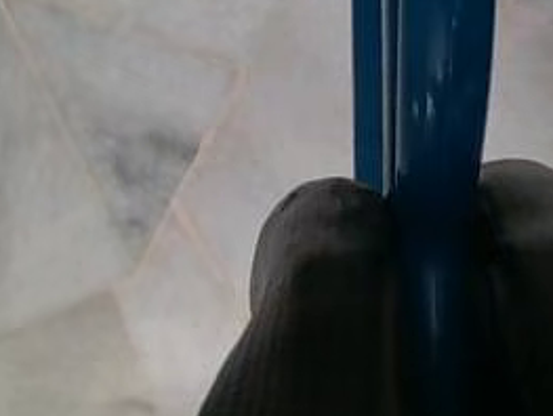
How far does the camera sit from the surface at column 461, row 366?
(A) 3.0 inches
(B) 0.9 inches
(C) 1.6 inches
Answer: (A) 3.0 inches
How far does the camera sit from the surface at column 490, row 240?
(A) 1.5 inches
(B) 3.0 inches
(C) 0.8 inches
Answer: (B) 3.0 inches
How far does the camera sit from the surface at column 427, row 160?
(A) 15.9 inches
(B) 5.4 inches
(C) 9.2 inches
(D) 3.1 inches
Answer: (D) 3.1 inches
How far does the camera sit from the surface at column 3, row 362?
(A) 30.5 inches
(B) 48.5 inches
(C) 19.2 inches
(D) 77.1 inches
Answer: (A) 30.5 inches
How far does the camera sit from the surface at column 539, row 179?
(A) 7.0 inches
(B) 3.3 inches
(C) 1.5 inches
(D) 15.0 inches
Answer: (B) 3.3 inches
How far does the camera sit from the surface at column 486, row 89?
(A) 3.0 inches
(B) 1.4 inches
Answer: (A) 3.0 inches
